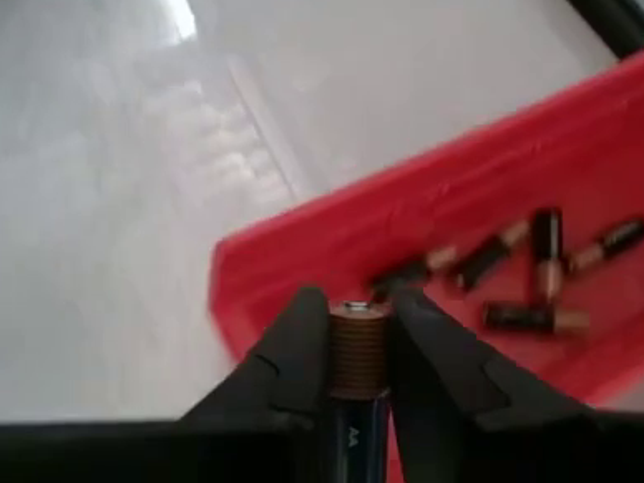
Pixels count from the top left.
[INFO] depth reading for the red tray seen at (321, 253): 0.22 m.
[INFO] farther item, the point at (380, 269) vs the point at (238, 246): The point at (380, 269).
[INFO] the point at (113, 224)–the red tray seen at (321, 253) distance: 0.14 m.
[INFO] proximity winner the point at (193, 248) vs the point at (273, 256): The point at (273, 256).
[INFO] the point at (585, 311) camera depth: 0.27 m.
